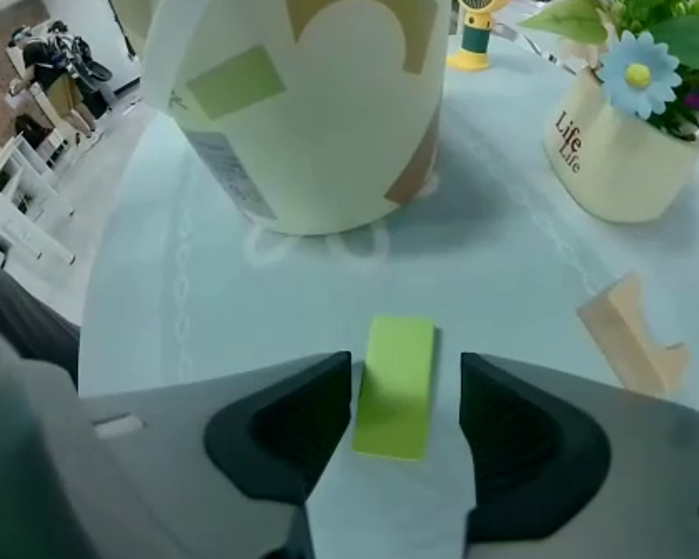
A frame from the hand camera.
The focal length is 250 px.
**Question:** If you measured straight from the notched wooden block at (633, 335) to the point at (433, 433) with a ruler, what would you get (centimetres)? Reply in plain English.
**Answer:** The straight-line distance between the notched wooden block at (633, 335) and the point at (433, 433) is 10.6 cm.

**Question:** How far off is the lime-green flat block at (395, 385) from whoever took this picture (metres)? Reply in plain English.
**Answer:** The camera is separated from the lime-green flat block at (395, 385) by 0.110 m.

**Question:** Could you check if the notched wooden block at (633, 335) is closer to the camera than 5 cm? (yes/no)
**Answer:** no

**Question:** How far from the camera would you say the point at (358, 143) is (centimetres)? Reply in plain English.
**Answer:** Along the camera's viewing axis, the point at (358, 143) is 10.3 cm out.

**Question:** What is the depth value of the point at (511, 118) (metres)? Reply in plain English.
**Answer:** The point at (511, 118) sits 0.176 m from the camera.

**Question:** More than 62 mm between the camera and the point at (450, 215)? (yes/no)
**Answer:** yes

